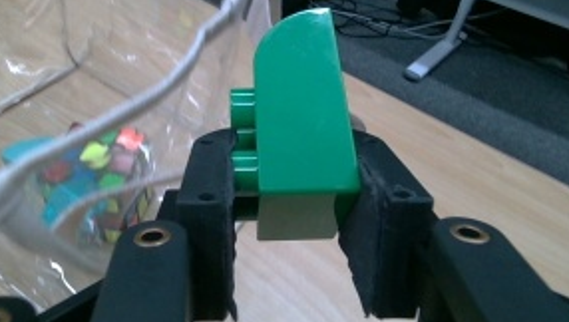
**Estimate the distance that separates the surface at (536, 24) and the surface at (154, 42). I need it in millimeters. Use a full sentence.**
The surface at (536, 24) and the surface at (154, 42) are 1832 mm apart.

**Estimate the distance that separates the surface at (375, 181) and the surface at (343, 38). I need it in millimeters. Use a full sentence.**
The surface at (375, 181) and the surface at (343, 38) are 1809 mm apart.

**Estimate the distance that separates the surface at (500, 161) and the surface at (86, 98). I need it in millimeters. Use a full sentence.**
The surface at (500, 161) and the surface at (86, 98) are 397 mm apart.

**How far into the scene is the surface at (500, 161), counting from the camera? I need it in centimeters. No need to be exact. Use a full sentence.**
Relative to the camera, the surface at (500, 161) sits at a depth of 43 cm.

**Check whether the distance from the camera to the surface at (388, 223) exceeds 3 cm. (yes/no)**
yes

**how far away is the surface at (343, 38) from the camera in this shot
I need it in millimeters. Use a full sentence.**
The surface at (343, 38) has a depth from the camera of 1803 mm.

